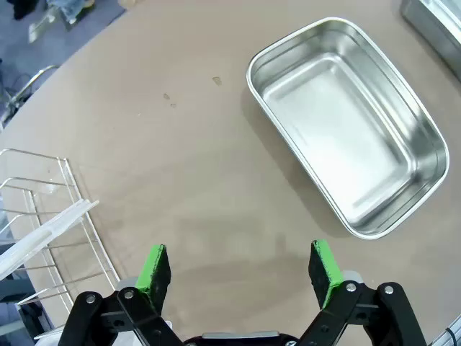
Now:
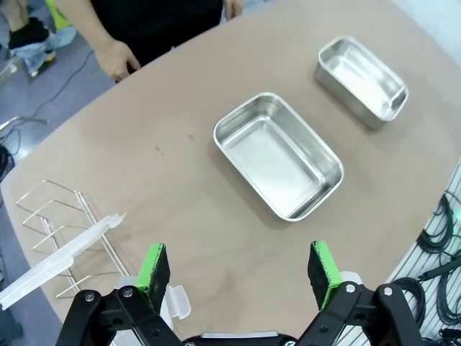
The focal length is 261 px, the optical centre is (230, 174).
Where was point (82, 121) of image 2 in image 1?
[77, 64]
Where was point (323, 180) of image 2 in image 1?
[414, 165]
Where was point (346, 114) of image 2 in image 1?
[444, 69]
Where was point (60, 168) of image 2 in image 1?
[49, 126]
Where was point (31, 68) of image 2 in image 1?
[68, 16]
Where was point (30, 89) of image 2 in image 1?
[68, 36]
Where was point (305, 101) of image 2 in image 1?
[390, 42]
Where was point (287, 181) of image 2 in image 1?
[360, 160]
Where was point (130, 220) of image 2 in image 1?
[122, 200]
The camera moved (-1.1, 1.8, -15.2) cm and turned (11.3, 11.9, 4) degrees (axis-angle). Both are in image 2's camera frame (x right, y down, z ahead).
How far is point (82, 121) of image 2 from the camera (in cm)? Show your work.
In image 1: (77, 64)
Lens distortion: too large to triangulate
Estimated depth ≈ 43.0 cm
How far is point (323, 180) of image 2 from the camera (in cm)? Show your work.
In image 1: (414, 165)
Lens distortion: too large to triangulate
Estimated depth ≈ 41.0 cm
